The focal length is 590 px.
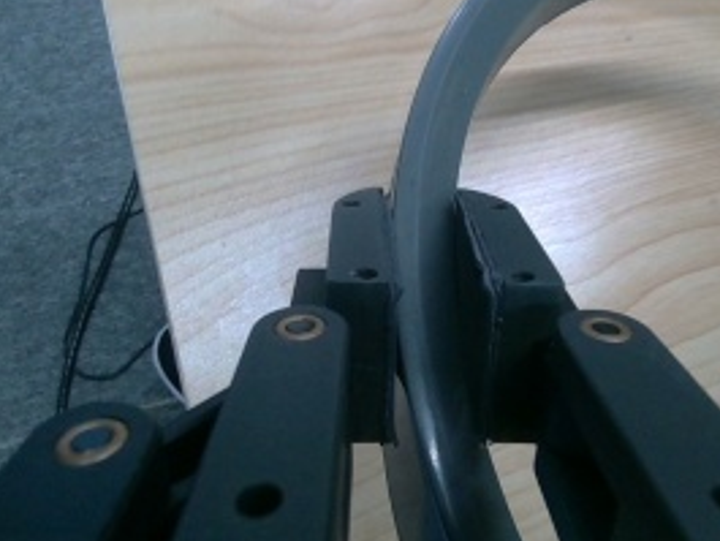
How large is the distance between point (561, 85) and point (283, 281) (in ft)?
0.397

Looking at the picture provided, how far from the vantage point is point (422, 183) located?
0.105 metres

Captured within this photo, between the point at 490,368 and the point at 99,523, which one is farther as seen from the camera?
the point at 490,368

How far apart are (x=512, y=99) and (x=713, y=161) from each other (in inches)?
3.10

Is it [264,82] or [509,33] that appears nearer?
[509,33]

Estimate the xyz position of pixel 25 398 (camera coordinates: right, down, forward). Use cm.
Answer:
(-39.2, 15.0, 70.7)

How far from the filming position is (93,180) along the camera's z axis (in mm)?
802

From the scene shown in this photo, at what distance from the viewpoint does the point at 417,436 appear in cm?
8.8

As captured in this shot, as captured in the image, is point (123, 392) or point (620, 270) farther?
point (123, 392)

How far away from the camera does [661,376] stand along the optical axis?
6.6cm

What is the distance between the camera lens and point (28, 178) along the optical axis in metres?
0.787

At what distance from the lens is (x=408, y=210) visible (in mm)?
103

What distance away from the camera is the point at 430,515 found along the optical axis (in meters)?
0.085

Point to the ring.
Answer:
(449,205)

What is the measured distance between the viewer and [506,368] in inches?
3.28

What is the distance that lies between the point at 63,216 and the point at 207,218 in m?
0.709

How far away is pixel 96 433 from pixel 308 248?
107 mm

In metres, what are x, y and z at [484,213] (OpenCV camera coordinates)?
(0.021, -0.010, 0.100)
